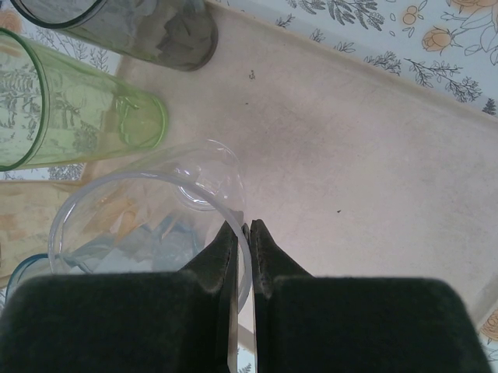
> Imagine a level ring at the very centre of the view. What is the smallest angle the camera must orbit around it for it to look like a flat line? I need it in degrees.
~71 deg.
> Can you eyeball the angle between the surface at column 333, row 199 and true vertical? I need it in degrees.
~89 deg.
